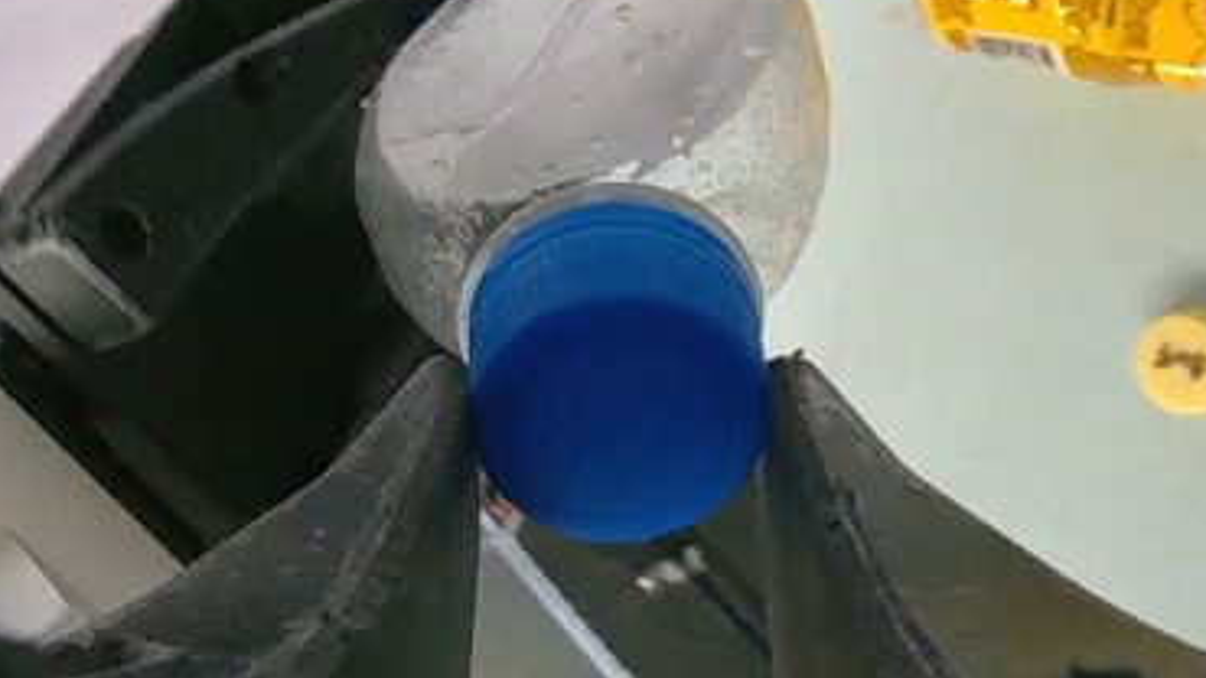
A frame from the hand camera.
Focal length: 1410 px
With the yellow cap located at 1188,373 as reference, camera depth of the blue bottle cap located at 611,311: closer.
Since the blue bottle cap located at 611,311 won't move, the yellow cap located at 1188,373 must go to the left in the image to meet it.
